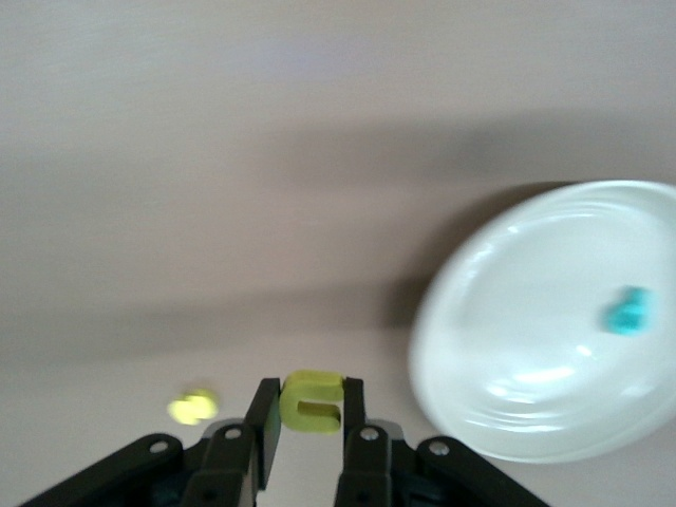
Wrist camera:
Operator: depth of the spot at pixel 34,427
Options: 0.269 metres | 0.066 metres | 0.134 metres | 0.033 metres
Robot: 0.269 metres
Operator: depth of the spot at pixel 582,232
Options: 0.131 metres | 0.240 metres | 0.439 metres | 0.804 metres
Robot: 0.240 metres
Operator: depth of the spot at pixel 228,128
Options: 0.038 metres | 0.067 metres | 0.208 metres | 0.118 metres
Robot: 0.208 metres
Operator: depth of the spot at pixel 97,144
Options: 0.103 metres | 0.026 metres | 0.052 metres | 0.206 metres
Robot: 0.206 metres
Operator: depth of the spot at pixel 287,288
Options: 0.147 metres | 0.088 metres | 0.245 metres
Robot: 0.245 metres
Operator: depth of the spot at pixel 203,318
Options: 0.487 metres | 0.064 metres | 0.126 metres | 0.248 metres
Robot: 0.248 metres
